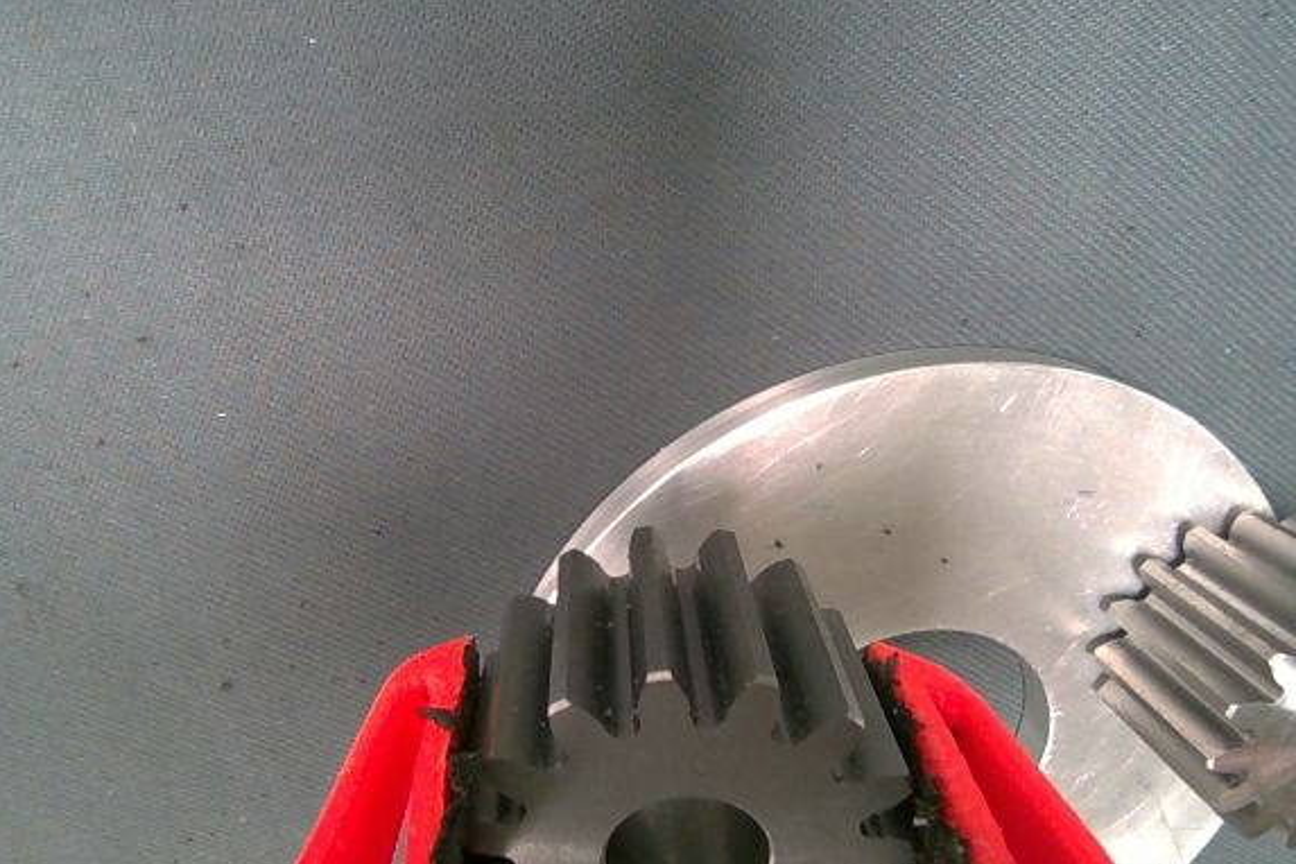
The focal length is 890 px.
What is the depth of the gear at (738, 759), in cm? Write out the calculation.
Physical size ≈ 3.6 cm
Edge pixels: (482, 759), (903, 759)
Size in pixels = 903 − 482 = 421 px
Depth = focal length × physical size / size in pixels = 890 × 3.6 / 421 = 7.6 cm
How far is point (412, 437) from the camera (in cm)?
13.0
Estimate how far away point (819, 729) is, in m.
0.073
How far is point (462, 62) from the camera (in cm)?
11.3
